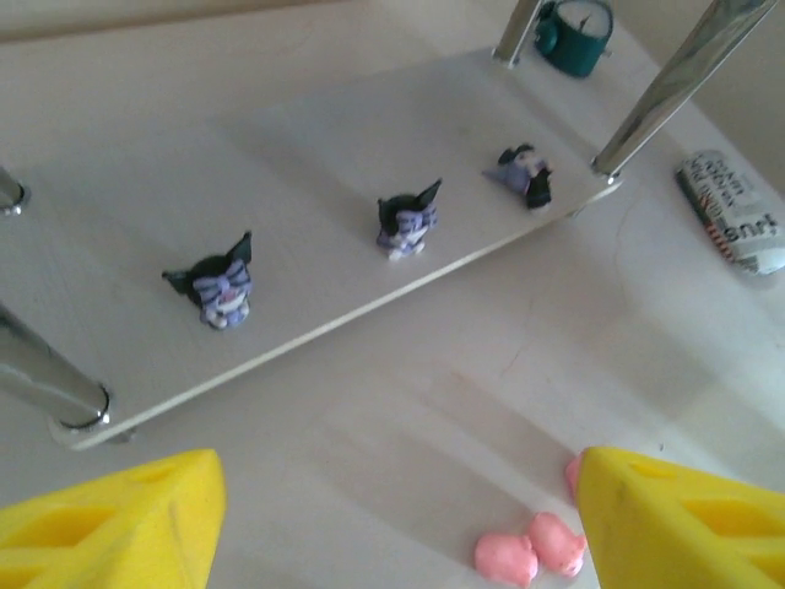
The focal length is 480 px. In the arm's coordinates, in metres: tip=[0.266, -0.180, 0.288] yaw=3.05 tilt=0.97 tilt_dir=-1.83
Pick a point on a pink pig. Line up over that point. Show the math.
Pink pig: pixel (559, 549)
Spot straight below the gripper: (311, 533)
Gap right in the image ≈ 0.171 m
Gap up in the image ≈ -0.012 m
Image right, in the arm's axes = (cos(yaw), sin(yaw)) = (cos(3.05), sin(3.05)) = (-0.996, 0.091)
Image up, in the arm's axes = (-sin(yaw), cos(yaw)) = (-0.091, -0.996)
Move = gap right · image right + gap up · image up = 0.171 · (-0.996, 0.091) + (-0.012) · (-0.091, -0.996) = (-0.169, 0.028) m
Target = tip + move = (0.266, -0.180) + (-0.169, 0.028) = (0.097, -0.152) m
Distance to move = √((-0.169)² + 0.028²) = 0.171 m
Lined up before moving (within 0.02 m)? 0.171 ≥ 0.02, so no
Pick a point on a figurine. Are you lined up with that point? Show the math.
Figurine: pixel (216, 285)
Spot straight below the gripper: (311, 533)
Gap right in the image ≈ -0.068 m
Gap up in the image ≈ 0.118 m
Image right, in the arm's axes = (cos(yaw), sin(yaw)) = (cos(3.05), sin(3.05)) = (-0.996, 0.091)
Image up, in the arm's axes = (-sin(yaw), cos(yaw)) = (-0.091, -0.996)
Move = gap right · image right + gap up · image up = -0.068 · (-0.996, 0.091) + 0.118 · (-0.091, -0.996) = (0.057, -0.124) m
Target = tip + move = (0.266, -0.180) + (0.057, -0.124) = (0.323, -0.304) m
Distance to move = √(0.057² + (-0.124)²) = 0.136 m
Lined up (within 0.02 m)? 0.136 ≥ 0.02, so no
